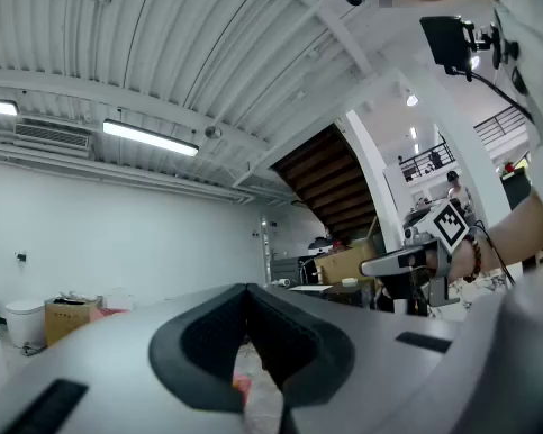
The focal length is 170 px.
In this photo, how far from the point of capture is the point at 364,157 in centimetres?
170.3

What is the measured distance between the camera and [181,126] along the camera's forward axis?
184.5 centimetres

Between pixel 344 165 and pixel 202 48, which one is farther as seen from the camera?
pixel 344 165

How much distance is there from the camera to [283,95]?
1755mm

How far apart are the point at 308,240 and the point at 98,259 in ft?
16.706

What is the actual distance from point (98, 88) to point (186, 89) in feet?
3.186

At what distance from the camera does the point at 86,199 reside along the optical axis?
1712 mm

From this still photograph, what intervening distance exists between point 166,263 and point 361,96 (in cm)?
358.5

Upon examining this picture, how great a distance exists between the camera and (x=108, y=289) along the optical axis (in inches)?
67.26

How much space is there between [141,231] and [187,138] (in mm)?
1677

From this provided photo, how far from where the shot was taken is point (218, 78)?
1378mm

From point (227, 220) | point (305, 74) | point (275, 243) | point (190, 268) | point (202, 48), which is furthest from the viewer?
point (275, 243)

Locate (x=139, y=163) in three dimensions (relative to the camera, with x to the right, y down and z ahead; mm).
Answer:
(-2260, -911, 2317)

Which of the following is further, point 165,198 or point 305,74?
point 165,198

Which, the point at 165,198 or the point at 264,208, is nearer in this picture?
the point at 165,198

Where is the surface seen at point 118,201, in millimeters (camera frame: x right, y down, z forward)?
(-2479, -205, 2103)

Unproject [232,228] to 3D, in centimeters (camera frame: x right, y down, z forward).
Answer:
(-83.4, 26.1, 357.7)

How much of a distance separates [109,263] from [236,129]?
2740mm

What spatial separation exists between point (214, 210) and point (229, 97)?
7.461ft

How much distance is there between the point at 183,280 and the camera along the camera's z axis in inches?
101.24

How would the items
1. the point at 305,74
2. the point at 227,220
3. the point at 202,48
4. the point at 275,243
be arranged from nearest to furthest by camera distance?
1. the point at 202,48
2. the point at 305,74
3. the point at 227,220
4. the point at 275,243

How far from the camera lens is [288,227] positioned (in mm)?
4913

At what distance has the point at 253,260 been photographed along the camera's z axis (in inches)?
146.95
